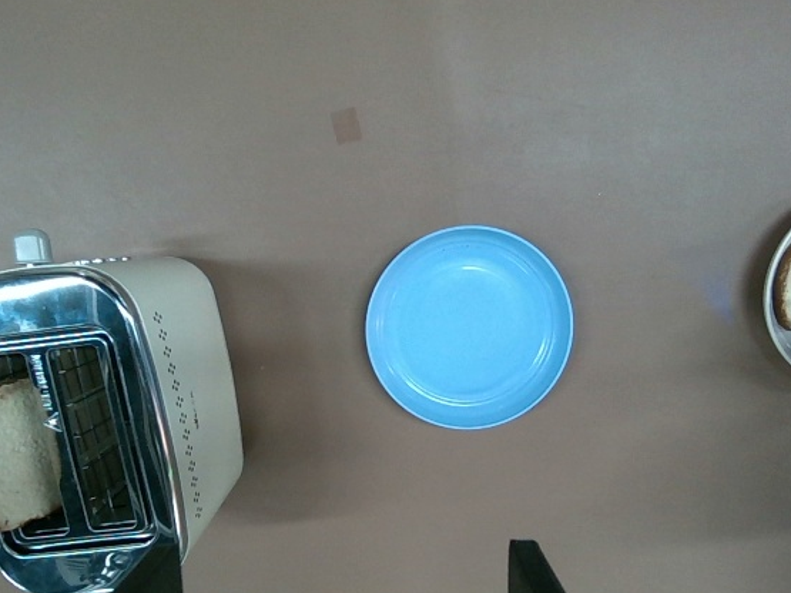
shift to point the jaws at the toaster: Left 0.172 m, then up 0.045 m.
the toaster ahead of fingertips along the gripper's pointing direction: 0.217 m.
